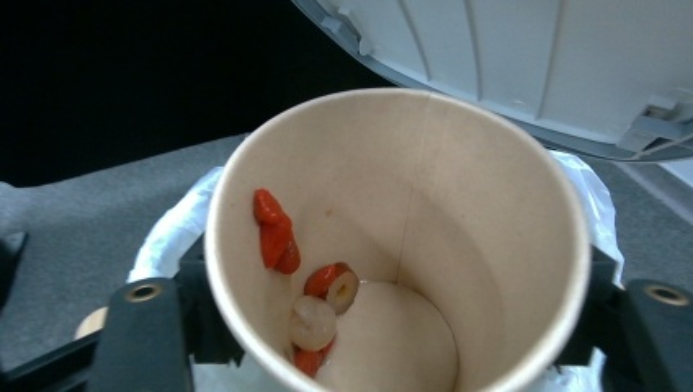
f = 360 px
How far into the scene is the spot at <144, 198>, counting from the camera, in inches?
Its depth is about 53.8 in.
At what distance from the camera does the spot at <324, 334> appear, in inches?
About 4.7 in from the camera.
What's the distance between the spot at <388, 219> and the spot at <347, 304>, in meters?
Best guess: 0.043 m.
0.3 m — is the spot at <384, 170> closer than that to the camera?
yes
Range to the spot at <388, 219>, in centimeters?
Its depth is about 14.8 cm.
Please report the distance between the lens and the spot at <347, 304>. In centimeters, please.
Close to 15.8 cm.
